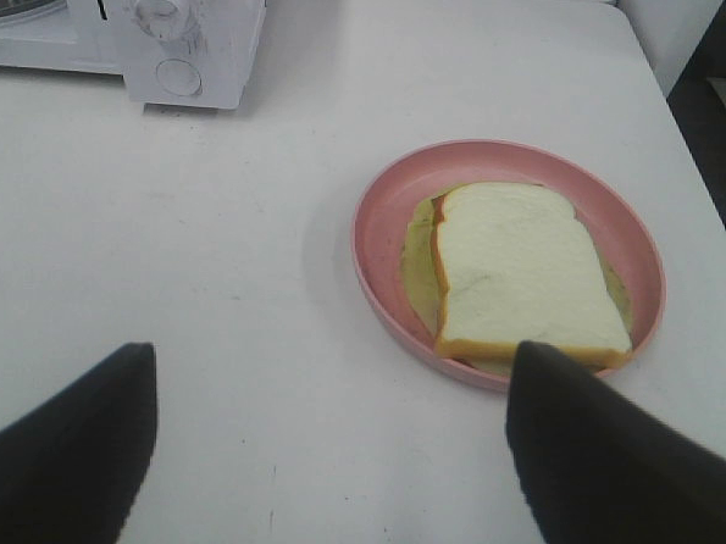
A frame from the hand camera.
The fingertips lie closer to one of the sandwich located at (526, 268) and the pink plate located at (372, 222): the sandwich.
